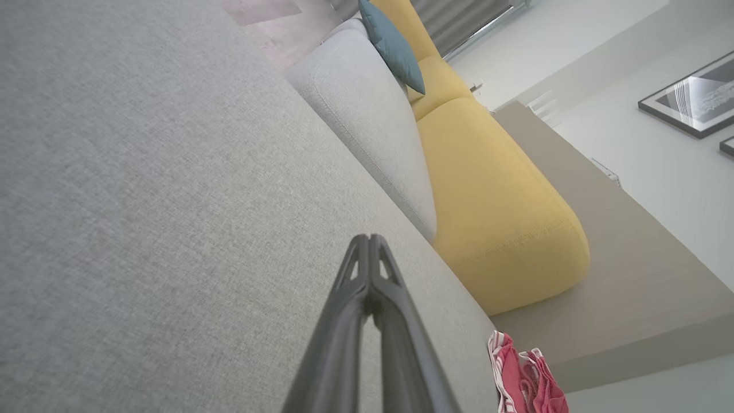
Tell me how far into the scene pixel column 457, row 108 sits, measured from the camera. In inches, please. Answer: It's roughly 57 inches from the lens.
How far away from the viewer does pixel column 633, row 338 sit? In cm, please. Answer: Around 67 centimetres.
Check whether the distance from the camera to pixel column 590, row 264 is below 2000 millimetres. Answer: Yes.
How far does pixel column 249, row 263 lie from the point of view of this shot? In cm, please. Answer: Pixel column 249, row 263 sits about 19 centimetres away.
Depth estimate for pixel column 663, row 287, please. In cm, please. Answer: Estimated at 69 centimetres.
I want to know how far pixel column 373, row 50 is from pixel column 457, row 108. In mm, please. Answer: My estimate is 505 millimetres.
